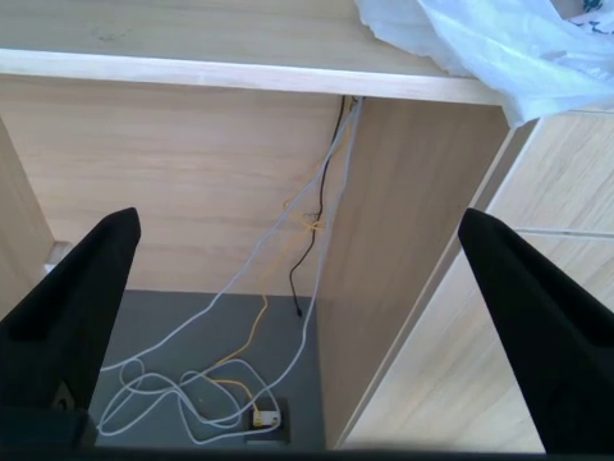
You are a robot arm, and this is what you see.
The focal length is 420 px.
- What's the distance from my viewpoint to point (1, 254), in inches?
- 34.9in
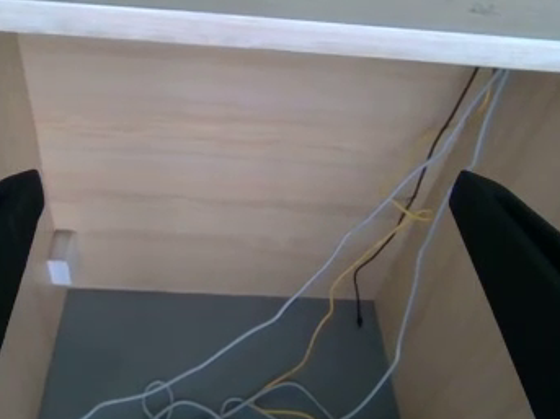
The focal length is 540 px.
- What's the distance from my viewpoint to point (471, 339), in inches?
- 38.5in
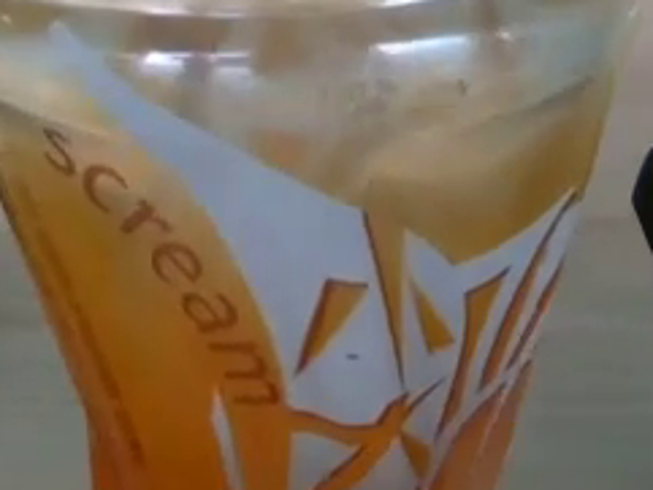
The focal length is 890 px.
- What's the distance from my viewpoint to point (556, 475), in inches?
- 8.6in
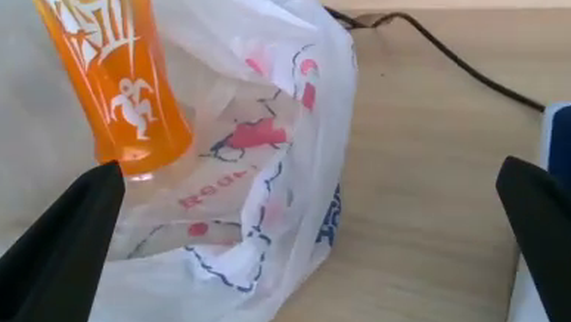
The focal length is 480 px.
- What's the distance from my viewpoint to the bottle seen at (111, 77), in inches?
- 11.8in
